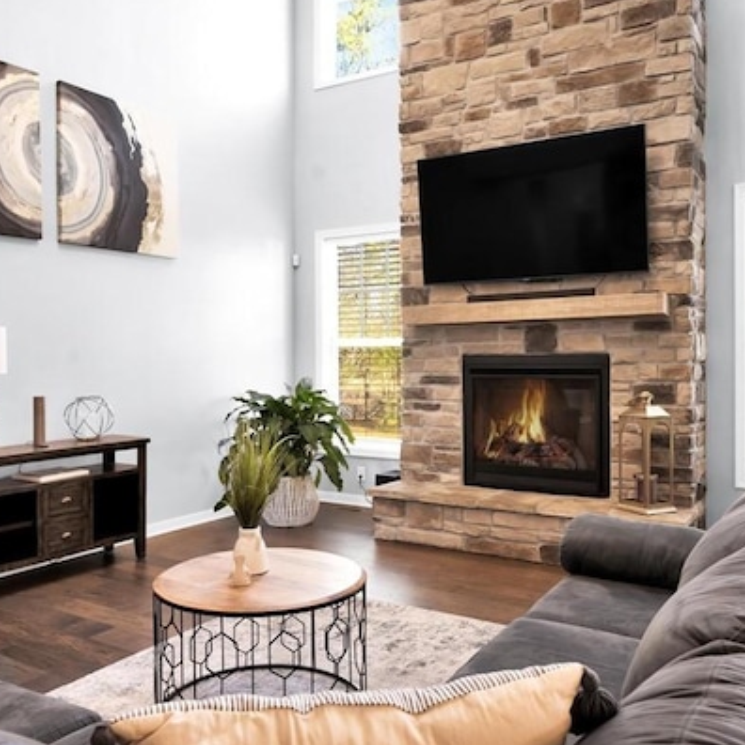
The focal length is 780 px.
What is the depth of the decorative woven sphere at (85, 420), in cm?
478.5
